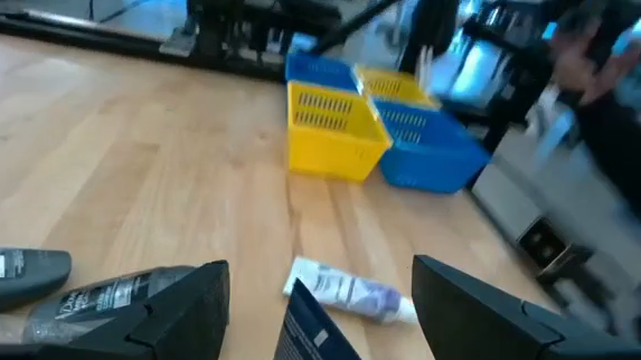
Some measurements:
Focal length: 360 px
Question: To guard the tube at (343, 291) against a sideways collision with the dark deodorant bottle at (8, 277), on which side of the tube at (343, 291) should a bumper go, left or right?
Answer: left

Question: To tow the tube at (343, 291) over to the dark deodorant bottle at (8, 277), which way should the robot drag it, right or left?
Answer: left

